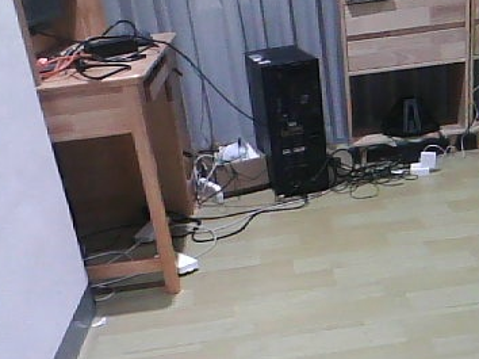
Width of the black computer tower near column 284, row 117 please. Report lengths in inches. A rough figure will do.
10 in

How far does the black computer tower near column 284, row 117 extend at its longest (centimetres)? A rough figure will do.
66 cm

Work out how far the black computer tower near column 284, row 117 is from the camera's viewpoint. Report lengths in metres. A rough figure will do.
2.88 m

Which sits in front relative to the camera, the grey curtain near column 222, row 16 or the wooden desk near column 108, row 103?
The wooden desk

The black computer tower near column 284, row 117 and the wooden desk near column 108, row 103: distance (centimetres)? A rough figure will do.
103 cm

